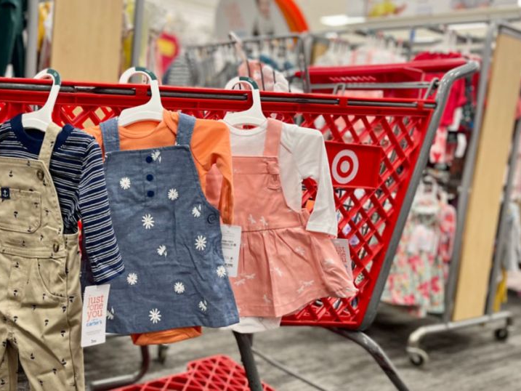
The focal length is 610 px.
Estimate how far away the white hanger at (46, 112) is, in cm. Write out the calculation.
Edge pixels: (47, 68), (35, 129)
Real size ≈ 11.8 cm
Apparent size = sqrt((47 - 35)^2 + (129 - 68)^2) = 62 px
Distance from the camera = focal length * real size / apparent size = 610 * 11.8 / 62 = 116.1 cm
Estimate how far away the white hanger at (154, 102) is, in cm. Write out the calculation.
Edge pixels: (141, 66), (141, 121)
Real size ≈ 11.0 cm
Apparent size = 121 - 66 = 55 px
Distance from the camera = focal length * real size / apparent size = 610 * 11.0 / 55 = 122.0 cm
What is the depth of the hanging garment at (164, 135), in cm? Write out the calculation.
Edge pixels: (86, 130), (233, 212)
Real size ≈ 34.0 cm
Apparent size = sqrt((233 - 86)^2 + (212 - 130)^2) = 168 px
Distance from the camera = focal length * real size / apparent size = 610 * 34.0 / 168 = 123.5 cm
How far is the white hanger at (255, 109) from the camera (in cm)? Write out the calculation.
Edge pixels: (239, 76), (239, 128)
Real size ≈ 11.2 cm
Apparent size = 128 - 76 = 52 px
Distance from the camera = focal length * real size / apparent size = 610 * 11.2 / 52 = 131.4 cm
